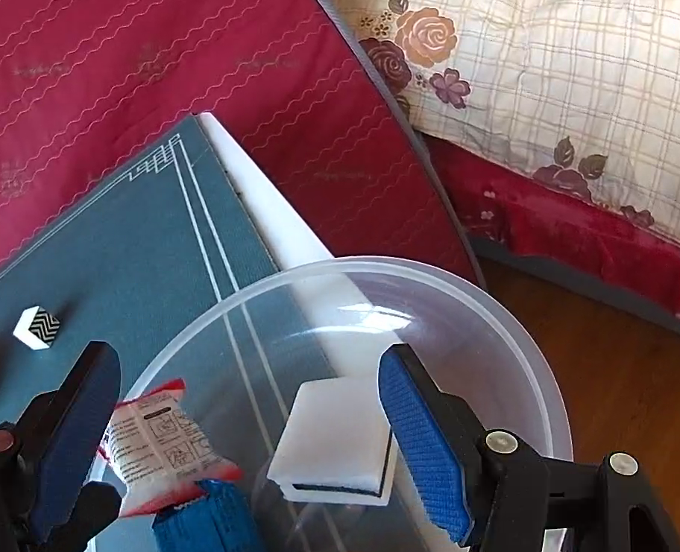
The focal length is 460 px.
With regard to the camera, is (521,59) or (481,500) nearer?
(481,500)

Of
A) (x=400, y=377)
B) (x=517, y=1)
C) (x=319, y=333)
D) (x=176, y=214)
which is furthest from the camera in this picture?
(x=517, y=1)

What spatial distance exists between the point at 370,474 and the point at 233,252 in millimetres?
226

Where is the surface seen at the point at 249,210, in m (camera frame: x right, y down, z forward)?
(-0.075, -0.055, 0.377)

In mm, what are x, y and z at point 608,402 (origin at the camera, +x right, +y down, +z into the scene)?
(533, 253, 763)

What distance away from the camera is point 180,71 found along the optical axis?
65.9 cm

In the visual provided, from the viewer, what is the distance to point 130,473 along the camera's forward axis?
0.623 feet

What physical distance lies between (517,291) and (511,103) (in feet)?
1.420

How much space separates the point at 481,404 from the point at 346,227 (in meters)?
0.663

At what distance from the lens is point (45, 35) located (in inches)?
22.08

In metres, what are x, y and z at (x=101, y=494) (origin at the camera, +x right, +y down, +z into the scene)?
(-0.081, 0.083, 0.137)

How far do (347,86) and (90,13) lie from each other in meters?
0.461

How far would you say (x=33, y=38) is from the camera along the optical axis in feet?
1.821

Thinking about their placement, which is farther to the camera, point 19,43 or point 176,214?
point 19,43

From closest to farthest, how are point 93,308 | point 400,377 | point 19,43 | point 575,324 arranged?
point 400,377 < point 93,308 < point 19,43 < point 575,324

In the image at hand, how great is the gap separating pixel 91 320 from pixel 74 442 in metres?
0.335

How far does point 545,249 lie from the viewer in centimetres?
88.0

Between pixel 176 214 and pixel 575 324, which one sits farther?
pixel 575 324

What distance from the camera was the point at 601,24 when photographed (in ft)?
1.931

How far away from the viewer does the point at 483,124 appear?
0.812 m

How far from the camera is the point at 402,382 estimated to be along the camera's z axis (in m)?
0.108

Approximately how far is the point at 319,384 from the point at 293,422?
21mm

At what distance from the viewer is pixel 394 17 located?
82.5cm
